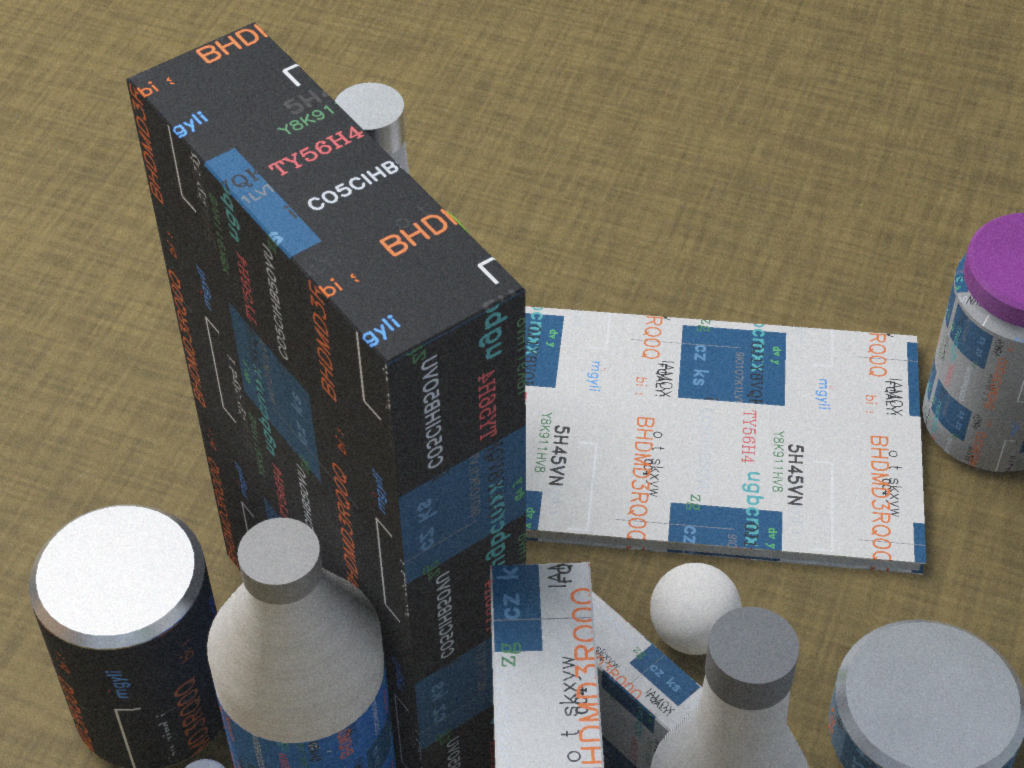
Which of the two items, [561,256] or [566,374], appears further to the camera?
[561,256]

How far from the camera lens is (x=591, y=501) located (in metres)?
0.936

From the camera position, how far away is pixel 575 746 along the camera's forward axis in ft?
2.133

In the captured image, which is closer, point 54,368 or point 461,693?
point 461,693

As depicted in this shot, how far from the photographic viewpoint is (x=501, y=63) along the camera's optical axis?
116.9 centimetres

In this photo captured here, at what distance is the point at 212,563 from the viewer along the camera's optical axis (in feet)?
3.037

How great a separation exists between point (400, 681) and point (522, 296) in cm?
21.4

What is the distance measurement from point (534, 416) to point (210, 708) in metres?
0.235

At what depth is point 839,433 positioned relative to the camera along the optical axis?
0.963 m

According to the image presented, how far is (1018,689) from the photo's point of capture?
837 mm

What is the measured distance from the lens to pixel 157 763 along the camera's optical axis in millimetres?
844

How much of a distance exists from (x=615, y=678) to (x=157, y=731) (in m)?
0.205

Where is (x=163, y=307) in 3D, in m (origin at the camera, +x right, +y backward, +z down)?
(-0.193, -1.037, -0.042)

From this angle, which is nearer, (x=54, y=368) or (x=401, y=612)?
(x=401, y=612)

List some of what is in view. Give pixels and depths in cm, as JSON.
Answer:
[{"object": "can", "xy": [926, 700], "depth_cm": 83.3}]

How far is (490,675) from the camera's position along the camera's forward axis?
0.790 m

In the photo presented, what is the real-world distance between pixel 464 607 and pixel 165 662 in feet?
0.461

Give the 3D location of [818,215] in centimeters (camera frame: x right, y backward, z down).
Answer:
(17.7, -108.0, -9.7)
